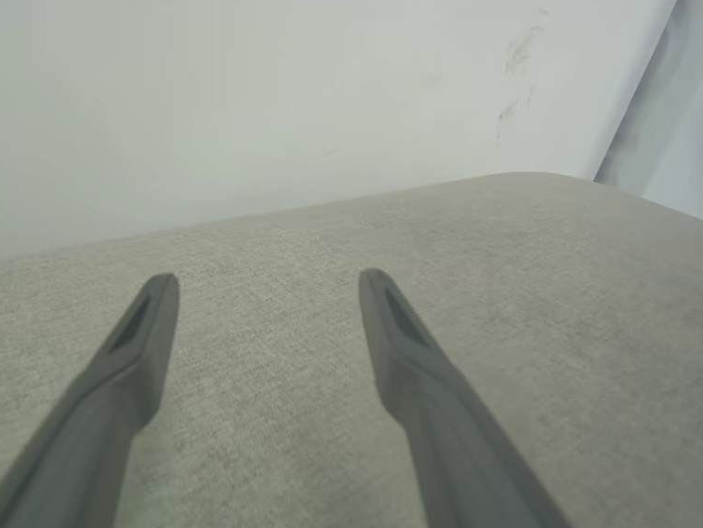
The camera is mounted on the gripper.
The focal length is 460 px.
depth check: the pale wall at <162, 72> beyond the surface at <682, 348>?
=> yes
